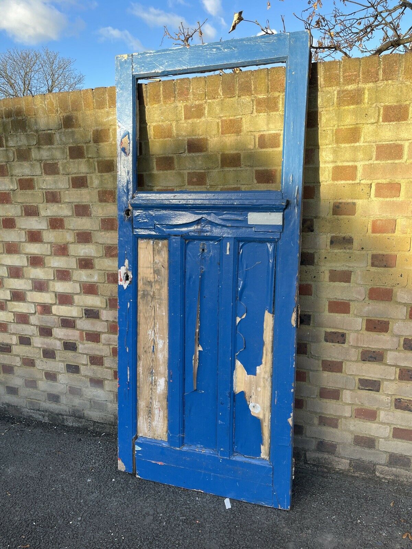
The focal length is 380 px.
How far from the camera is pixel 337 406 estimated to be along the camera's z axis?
228 cm

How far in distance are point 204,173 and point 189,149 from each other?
18 cm

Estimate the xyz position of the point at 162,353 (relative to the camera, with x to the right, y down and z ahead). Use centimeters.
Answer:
(-26, 46, 223)

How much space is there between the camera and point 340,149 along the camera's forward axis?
6.72 ft

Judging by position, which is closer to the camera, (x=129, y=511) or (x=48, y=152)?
(x=129, y=511)

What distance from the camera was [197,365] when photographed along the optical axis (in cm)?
217

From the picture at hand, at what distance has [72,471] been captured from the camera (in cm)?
242

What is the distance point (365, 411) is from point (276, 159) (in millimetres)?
1546

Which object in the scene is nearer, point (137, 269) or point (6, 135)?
point (137, 269)

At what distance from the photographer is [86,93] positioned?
7.98 ft

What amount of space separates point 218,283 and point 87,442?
5.25 ft

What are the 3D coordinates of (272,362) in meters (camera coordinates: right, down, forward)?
(0.35, 0.47, 2.04)

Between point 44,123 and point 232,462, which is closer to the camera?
point 232,462

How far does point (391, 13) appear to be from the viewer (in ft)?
12.9

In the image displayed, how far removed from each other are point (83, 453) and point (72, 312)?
0.96 meters

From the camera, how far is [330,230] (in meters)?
2.12

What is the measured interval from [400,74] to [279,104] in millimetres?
606

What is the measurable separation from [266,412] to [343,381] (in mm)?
524

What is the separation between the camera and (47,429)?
2891 millimetres

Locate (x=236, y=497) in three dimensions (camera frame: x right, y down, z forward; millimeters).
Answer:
(170, 1245, 2131)

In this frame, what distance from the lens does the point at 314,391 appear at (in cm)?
231
